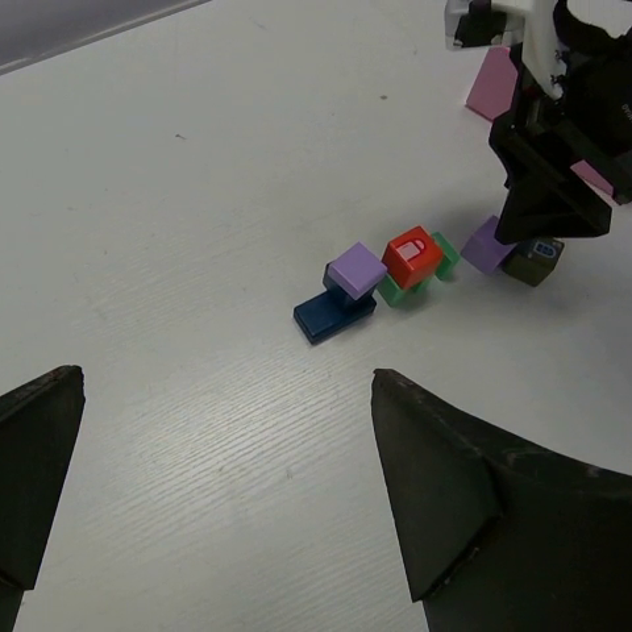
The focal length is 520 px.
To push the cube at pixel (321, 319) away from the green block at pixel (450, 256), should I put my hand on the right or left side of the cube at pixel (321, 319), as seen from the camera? right
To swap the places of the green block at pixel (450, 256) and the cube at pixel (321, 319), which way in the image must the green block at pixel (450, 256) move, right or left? left
